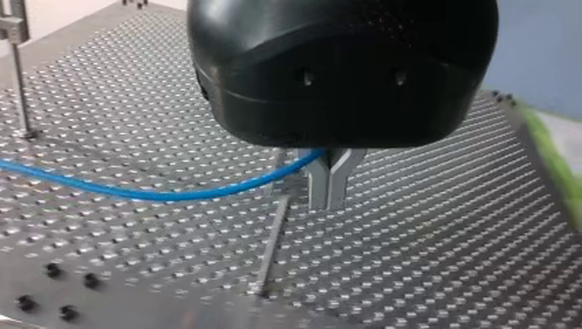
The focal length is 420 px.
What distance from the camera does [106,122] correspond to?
0.489 m

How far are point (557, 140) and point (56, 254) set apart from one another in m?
0.797

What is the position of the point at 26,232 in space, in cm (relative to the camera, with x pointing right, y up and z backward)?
(-21.8, -4.8, -34.1)

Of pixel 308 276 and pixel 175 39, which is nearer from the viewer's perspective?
pixel 308 276

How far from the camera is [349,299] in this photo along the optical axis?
0.361m

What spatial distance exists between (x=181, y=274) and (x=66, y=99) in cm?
30.2

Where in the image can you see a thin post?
(272, 240)

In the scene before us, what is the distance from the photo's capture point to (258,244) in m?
0.387

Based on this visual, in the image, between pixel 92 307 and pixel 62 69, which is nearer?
pixel 92 307

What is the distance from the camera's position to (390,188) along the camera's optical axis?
51.0 centimetres

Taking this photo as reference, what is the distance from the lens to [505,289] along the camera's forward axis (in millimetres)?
415

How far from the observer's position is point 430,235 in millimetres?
457

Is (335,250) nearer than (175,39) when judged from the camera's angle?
Yes

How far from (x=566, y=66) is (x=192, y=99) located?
79.0cm

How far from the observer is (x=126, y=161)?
0.441 meters

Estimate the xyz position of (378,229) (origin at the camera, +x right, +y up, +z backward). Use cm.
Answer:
(8.9, -6.0, -44.3)

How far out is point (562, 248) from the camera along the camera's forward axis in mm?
491

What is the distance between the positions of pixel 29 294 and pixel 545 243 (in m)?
0.521

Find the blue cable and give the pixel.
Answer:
(157,196)
